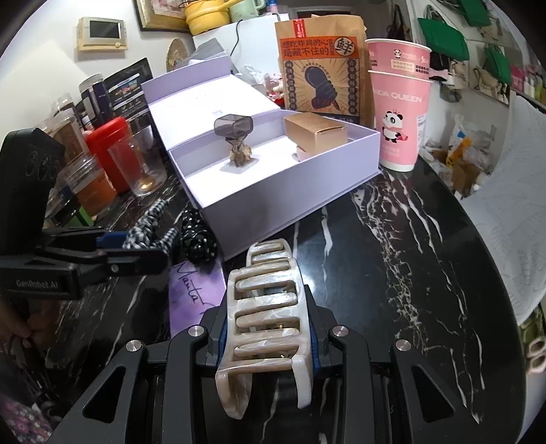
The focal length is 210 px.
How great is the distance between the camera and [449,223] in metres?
0.171

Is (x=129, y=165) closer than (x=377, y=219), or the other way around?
(x=377, y=219)

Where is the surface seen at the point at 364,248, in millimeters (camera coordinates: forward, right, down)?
(172, 80, 23)

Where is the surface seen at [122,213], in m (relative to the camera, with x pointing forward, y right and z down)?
(0.304, -0.260, -0.018)

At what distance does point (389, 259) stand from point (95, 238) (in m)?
0.262

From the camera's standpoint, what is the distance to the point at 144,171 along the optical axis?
0.304m

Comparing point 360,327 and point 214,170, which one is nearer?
point 360,327

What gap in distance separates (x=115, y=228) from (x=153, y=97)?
1.057 feet

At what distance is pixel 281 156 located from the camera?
0.327 meters

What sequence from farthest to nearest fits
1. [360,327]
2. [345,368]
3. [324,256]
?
[324,256]
[360,327]
[345,368]

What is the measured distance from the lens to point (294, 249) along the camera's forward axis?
186 millimetres

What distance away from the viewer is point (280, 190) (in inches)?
7.21

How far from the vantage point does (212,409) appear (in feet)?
0.304

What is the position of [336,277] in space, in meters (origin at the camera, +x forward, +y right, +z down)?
(0.157, 0.050, 0.043)

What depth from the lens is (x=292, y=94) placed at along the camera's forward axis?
1.131 ft

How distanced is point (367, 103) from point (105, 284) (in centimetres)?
45.4

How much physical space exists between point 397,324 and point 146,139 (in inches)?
15.50

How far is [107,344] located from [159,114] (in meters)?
0.414

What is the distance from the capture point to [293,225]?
0.209 m

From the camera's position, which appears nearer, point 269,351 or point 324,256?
point 269,351

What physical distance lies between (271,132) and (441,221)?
32.7cm

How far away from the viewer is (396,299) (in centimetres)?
13.1

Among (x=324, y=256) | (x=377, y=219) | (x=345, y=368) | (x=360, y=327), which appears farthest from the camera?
(x=377, y=219)
